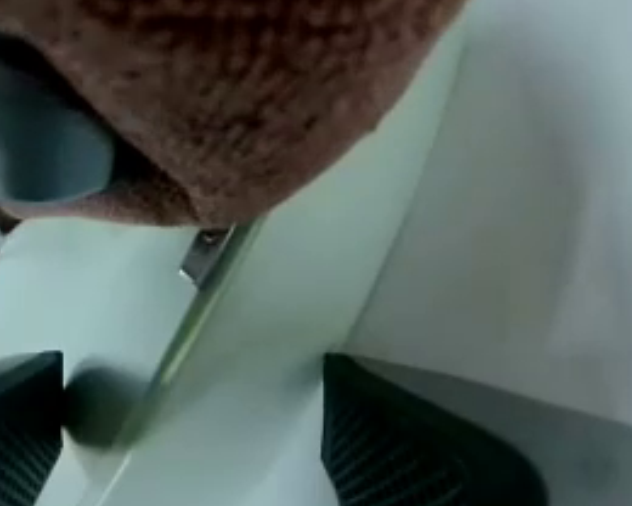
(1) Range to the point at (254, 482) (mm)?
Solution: Somewhere near 106 mm.
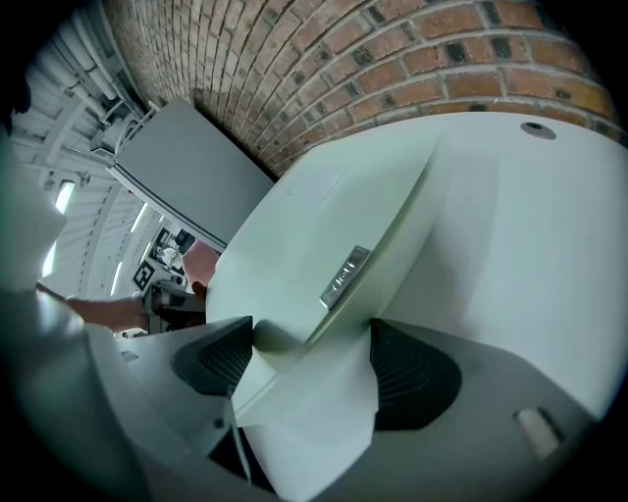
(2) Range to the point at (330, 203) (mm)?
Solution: Somewhere near 109 mm.
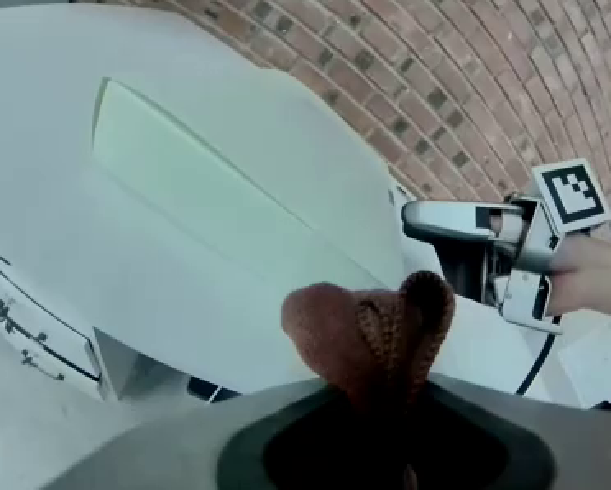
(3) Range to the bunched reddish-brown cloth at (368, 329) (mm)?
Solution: Somewhere near 89 mm.
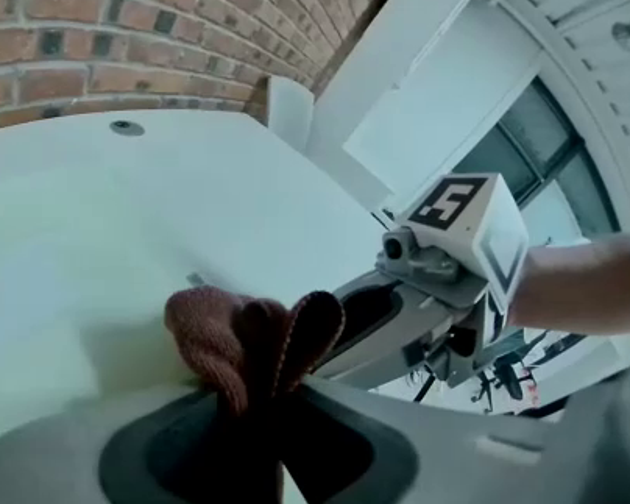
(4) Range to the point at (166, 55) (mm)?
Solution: Somewhere near 318 mm.
